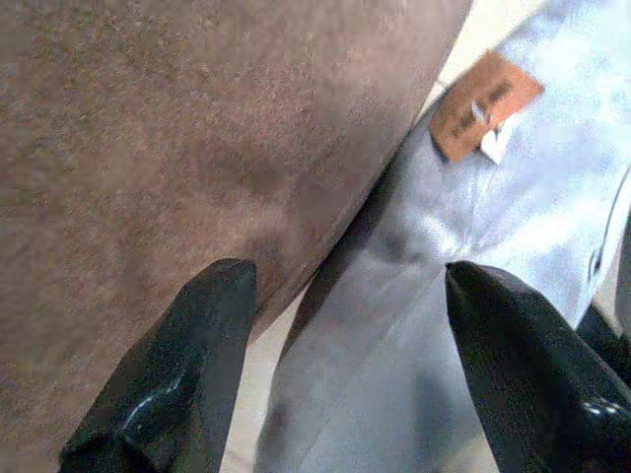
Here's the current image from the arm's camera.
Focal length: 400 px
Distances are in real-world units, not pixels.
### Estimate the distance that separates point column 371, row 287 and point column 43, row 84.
13 centimeters.

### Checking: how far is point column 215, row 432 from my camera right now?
7 centimeters.

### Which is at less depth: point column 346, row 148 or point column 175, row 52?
Point column 175, row 52.

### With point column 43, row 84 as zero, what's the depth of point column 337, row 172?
5 centimeters.

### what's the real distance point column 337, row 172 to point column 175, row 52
7 centimeters.

